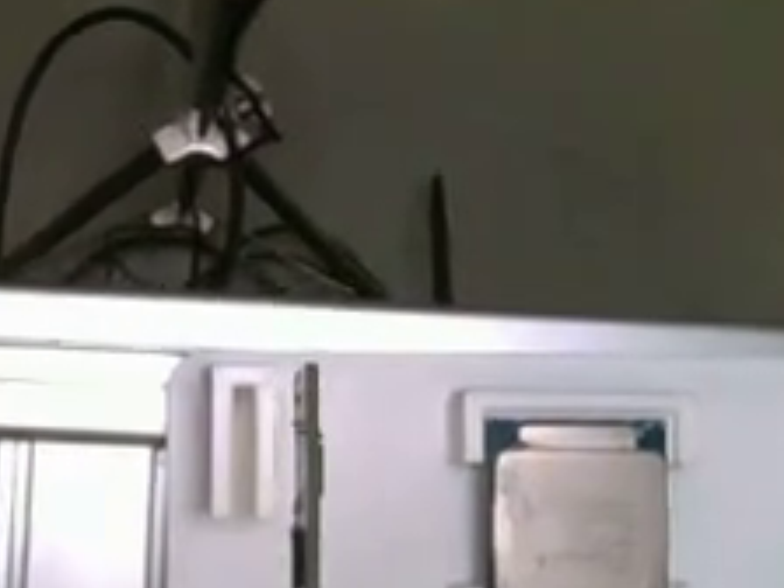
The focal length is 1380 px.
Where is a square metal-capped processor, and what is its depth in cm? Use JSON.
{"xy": [579, 491], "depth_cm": 32.8}
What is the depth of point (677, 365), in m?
0.35
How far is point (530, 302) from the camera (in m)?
1.21
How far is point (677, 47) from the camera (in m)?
1.25
